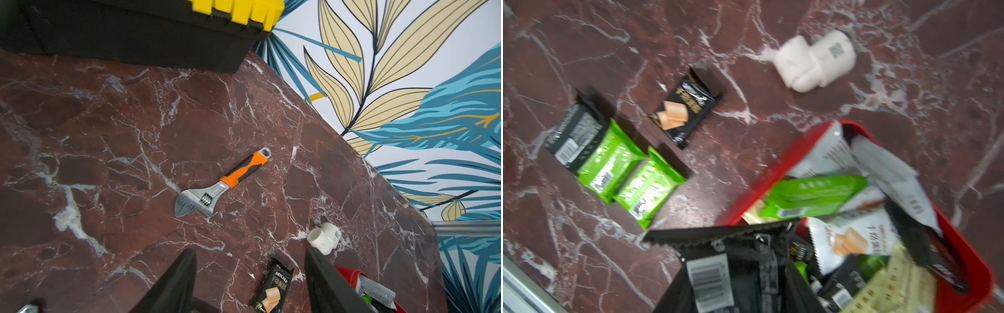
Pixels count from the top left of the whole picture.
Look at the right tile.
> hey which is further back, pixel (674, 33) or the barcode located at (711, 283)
Pixel (674, 33).
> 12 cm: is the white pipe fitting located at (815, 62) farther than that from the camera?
Yes.
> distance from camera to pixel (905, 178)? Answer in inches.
About 5.5 in.
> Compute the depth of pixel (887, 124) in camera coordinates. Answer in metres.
About 0.221 m.
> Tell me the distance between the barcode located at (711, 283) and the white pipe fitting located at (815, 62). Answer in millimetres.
About 178 mm.
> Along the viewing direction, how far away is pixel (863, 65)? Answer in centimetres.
About 21.5 cm.
